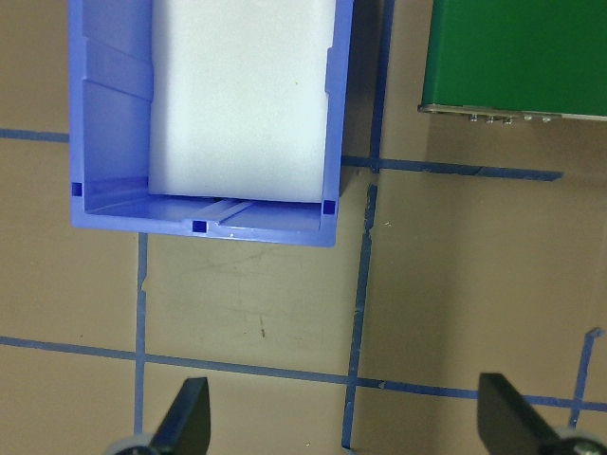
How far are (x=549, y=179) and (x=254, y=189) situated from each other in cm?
28.9

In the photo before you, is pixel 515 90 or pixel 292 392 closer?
pixel 515 90

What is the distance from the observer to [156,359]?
1.640 feet

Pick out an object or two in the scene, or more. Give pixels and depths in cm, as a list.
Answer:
- bin (110, 123): 35.7 cm

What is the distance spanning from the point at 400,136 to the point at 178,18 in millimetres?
238

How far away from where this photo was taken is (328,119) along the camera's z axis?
12.15 inches

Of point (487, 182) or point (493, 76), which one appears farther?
point (487, 182)

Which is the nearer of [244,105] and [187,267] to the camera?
[244,105]

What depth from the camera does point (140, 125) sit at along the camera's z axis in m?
0.405

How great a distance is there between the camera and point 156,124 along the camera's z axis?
0.422 metres

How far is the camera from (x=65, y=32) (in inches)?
17.72

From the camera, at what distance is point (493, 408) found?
12.8cm

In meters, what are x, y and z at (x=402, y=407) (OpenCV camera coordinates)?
(0.105, 0.197, 0.481)

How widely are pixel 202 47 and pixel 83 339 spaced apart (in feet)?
1.148

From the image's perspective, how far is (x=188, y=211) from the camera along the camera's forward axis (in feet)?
1.216

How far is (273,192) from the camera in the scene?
16.58 inches

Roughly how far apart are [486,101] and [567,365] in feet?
0.965

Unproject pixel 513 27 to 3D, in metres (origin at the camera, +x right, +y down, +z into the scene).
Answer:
(0.165, -0.161, 0.350)
